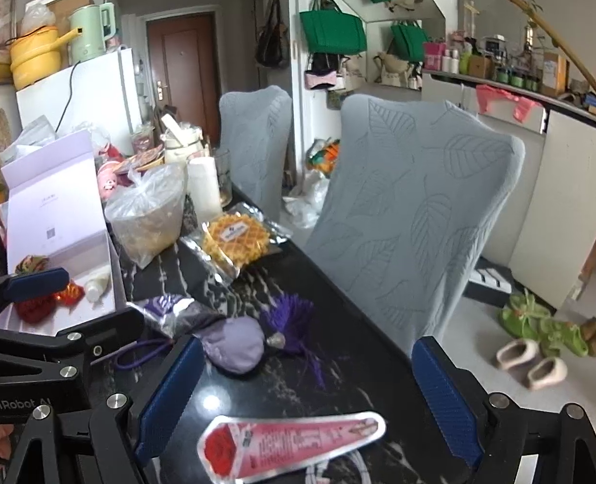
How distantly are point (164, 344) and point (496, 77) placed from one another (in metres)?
1.68

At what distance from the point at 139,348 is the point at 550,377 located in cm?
136.0

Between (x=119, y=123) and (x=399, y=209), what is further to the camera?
(x=119, y=123)

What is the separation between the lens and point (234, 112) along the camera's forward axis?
0.94m

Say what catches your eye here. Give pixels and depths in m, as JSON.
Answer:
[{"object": "pink rose packet", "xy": [285, 445], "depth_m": 0.203}]

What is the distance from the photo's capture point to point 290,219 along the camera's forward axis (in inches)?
80.71

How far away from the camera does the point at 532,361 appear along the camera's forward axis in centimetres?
93.0

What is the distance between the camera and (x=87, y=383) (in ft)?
0.27

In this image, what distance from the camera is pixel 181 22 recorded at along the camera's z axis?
290.9 centimetres

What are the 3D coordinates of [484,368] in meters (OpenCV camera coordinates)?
(0.767, 0.514, 0.971)

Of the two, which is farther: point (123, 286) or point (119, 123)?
point (119, 123)

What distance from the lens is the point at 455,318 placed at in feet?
3.99

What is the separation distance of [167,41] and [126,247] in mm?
3909

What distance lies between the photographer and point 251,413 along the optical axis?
0.24 meters

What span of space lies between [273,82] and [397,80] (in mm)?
1044

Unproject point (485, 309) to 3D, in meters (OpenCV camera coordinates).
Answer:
(0.923, 0.327, 1.231)

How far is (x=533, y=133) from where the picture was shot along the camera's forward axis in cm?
95.8

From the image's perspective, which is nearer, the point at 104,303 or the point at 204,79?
the point at 104,303
